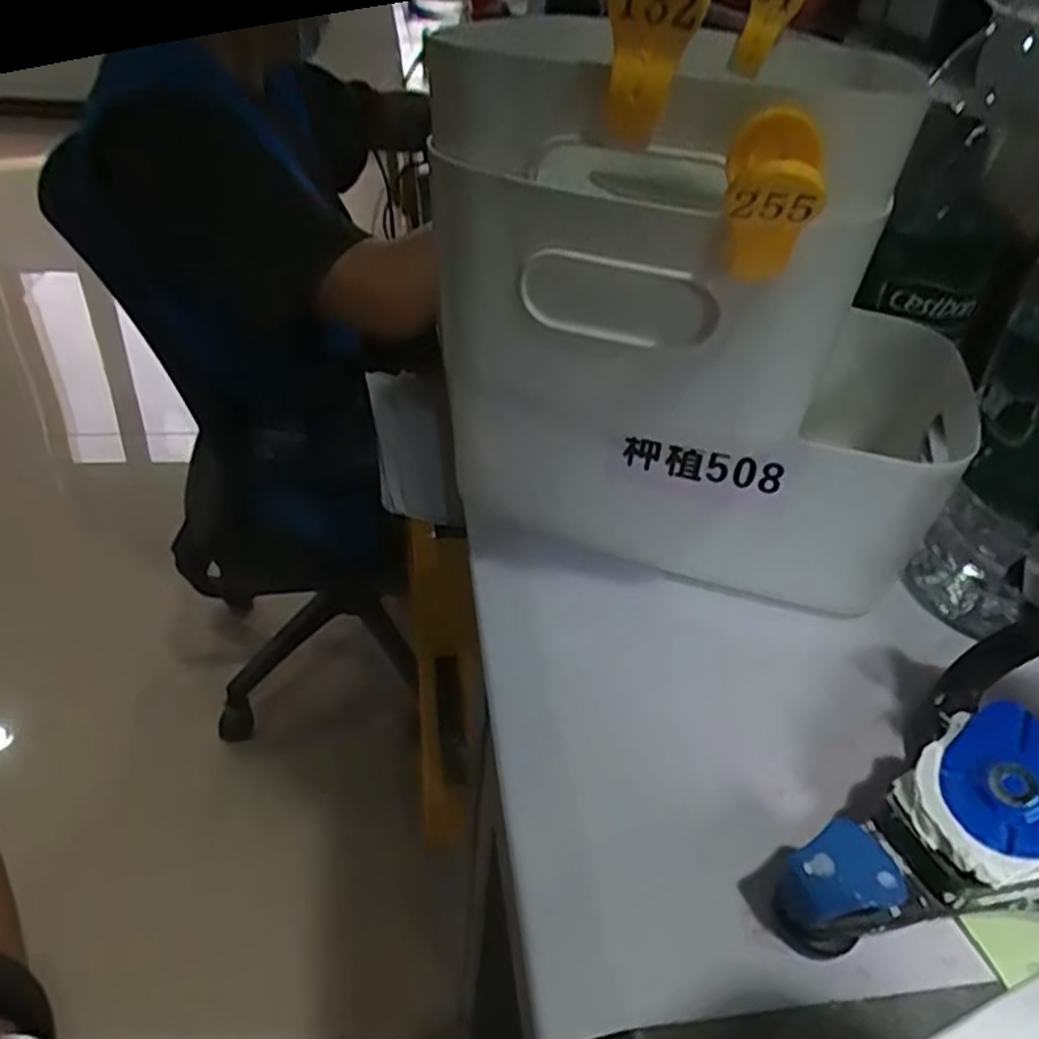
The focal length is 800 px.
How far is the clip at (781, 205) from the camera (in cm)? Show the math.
Edges: (774, 106), (774, 276)
Actual size ≈ 6.0 cm
Apparent size = 276 − 106 = 170 px
Depth = focal length × actual size / apparent size = 800 × 6.0 / 170 = 28.2 cm
